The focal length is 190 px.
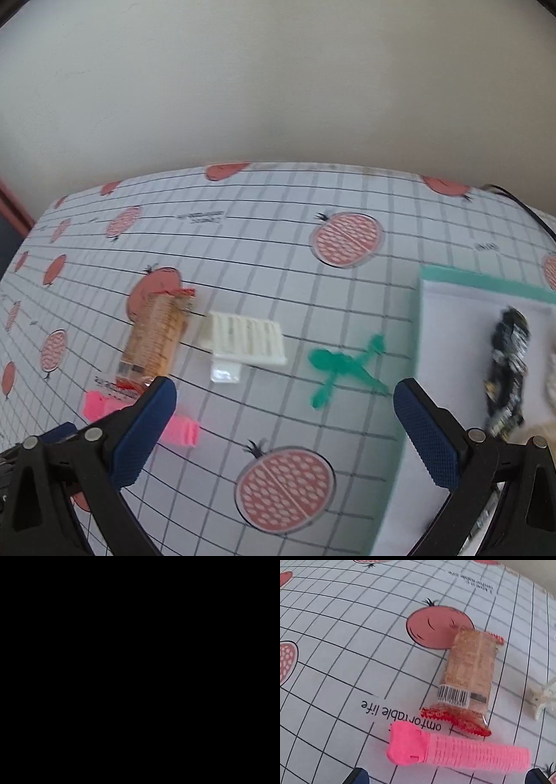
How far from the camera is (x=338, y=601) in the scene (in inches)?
7.85

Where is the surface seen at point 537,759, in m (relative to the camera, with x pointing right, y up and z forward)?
(0.109, -0.076, 0.136)

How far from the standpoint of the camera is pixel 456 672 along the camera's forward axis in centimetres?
13.9

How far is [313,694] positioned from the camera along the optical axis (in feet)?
0.480

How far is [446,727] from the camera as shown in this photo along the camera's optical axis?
0.468 ft

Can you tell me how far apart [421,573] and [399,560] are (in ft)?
0.160

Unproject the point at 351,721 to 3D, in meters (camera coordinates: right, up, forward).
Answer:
(-0.053, -0.036, 0.139)

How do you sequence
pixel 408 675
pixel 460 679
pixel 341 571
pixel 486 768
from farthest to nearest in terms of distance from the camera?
pixel 341 571 > pixel 408 675 > pixel 460 679 > pixel 486 768

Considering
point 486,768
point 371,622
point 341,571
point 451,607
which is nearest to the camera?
point 486,768

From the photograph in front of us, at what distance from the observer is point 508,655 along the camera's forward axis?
0.608 feet

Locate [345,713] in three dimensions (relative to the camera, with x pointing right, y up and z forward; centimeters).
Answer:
(-5.8, -3.0, 14.1)

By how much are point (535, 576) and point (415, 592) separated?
299mm

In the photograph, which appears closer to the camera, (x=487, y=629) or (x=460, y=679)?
(x=460, y=679)

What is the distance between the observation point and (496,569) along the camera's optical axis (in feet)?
0.892

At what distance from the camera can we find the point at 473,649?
15.1 centimetres

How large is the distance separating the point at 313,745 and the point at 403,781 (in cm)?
7.7

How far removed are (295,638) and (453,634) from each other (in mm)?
166

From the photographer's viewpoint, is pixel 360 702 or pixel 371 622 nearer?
pixel 360 702

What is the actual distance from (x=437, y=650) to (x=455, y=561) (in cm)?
18.4

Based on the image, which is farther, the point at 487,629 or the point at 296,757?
the point at 487,629

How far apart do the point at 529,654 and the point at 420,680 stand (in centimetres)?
13.0

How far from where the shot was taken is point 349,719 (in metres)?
0.139

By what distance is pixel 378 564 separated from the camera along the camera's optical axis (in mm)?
241
